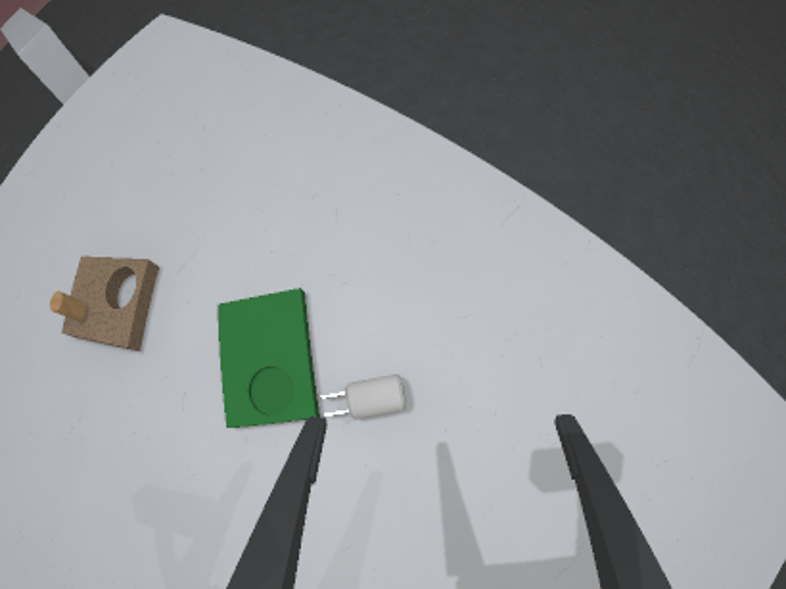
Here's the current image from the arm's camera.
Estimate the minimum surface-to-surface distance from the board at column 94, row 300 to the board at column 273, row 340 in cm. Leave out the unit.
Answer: 8
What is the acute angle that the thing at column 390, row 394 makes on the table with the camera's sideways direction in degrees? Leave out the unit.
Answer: 11
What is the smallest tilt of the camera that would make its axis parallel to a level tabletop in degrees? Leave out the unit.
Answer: 72
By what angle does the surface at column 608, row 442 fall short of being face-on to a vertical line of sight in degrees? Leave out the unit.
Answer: 0
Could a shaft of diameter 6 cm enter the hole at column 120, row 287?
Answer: No.
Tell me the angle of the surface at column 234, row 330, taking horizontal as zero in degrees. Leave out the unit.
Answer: 0
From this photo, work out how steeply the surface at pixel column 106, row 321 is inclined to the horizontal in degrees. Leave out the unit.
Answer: 0
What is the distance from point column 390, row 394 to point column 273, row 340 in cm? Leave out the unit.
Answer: 10
